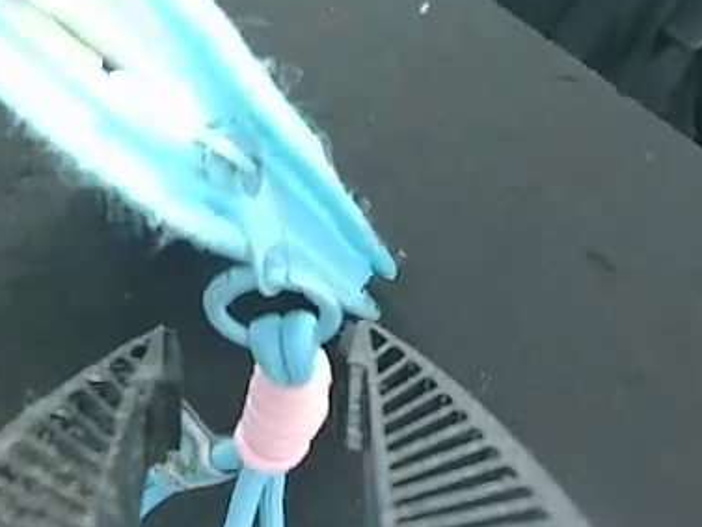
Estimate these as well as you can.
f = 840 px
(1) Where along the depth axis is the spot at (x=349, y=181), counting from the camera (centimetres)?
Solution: 33.0 cm
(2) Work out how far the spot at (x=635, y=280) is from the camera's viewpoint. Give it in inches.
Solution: 13.9 in
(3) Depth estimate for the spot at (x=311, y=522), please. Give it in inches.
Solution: 9.6 in
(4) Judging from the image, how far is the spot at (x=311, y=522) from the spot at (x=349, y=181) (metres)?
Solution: 0.136 m
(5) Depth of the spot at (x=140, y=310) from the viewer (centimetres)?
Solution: 26.4 cm
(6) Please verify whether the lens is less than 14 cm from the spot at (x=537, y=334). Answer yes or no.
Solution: No
